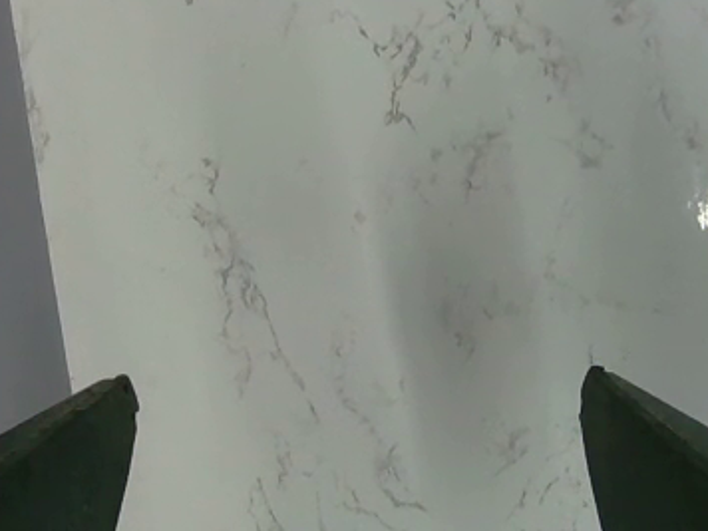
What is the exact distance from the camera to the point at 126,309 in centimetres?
28.3

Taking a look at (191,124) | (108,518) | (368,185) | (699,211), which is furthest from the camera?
(191,124)

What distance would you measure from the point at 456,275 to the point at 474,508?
2.55 inches

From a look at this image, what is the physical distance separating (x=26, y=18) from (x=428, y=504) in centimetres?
23.1

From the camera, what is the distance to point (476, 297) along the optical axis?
20.7 centimetres

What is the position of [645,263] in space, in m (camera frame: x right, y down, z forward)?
(0.069, 0.000, 0.183)

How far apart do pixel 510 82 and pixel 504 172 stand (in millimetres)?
22

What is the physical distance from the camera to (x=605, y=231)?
187 mm

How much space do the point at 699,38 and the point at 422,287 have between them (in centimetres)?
9.1

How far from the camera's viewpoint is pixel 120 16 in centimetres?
27.1

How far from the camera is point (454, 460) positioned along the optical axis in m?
0.215

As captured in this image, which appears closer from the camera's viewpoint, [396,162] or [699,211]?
[699,211]

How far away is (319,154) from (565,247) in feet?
0.257

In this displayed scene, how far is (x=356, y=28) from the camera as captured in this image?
22.0 centimetres

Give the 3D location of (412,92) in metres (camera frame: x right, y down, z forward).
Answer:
(0.016, -0.047, 0.212)

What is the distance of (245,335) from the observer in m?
0.253

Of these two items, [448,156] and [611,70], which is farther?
[448,156]

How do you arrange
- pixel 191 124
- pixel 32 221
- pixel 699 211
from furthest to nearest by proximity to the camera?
pixel 32 221, pixel 191 124, pixel 699 211

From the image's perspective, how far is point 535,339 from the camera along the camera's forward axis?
0.653 ft

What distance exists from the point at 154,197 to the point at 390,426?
0.114 meters

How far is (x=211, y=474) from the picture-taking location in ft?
0.875

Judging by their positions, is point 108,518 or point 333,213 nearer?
point 108,518

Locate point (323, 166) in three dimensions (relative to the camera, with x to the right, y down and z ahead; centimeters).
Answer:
(-0.9, -2.9, 23.0)
